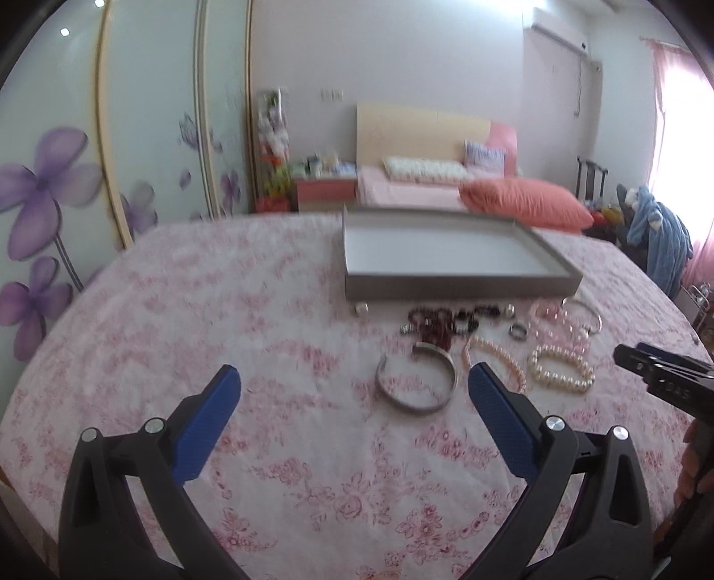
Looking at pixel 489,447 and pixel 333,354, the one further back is pixel 333,354.
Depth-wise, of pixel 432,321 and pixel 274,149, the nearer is pixel 432,321.
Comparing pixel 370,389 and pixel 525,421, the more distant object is pixel 370,389.
